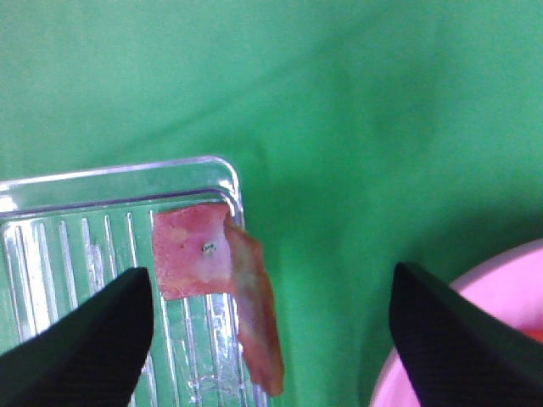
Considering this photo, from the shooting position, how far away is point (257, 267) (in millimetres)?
110

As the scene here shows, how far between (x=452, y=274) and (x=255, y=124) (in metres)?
0.114

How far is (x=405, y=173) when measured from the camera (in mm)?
191

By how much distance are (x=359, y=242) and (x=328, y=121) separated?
5.8 cm

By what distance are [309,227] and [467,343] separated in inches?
4.62

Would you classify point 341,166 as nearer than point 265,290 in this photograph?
No

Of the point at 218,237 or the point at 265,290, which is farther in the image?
the point at 218,237

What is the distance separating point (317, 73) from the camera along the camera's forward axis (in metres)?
0.191

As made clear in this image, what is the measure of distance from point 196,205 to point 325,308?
7.8 centimetres

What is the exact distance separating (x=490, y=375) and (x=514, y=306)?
0.131 meters

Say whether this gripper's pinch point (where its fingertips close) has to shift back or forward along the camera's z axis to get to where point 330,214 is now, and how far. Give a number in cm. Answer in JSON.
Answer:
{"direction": "forward", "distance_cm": 7.4}

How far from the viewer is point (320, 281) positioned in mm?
198

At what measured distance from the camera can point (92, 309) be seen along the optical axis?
91 millimetres

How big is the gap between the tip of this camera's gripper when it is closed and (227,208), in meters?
0.080

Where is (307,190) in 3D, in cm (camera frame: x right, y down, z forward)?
(1.8, 0.2, 19.5)

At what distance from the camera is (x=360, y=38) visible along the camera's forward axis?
7.44 inches

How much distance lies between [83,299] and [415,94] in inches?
7.27

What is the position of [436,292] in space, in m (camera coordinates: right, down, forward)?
(0.039, 0.025, 0.098)

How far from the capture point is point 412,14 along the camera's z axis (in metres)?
0.187

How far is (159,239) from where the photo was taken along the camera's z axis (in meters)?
0.198

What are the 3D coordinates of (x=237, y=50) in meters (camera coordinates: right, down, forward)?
(-0.015, -0.062, 0.193)

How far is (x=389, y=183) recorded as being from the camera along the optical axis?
0.631ft

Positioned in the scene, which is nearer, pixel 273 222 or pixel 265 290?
pixel 265 290

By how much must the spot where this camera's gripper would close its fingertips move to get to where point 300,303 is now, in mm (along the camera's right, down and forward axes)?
(15, 25, 79)

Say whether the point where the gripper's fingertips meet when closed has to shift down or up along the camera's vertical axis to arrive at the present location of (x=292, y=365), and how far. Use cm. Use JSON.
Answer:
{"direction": "down", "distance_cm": 5.5}
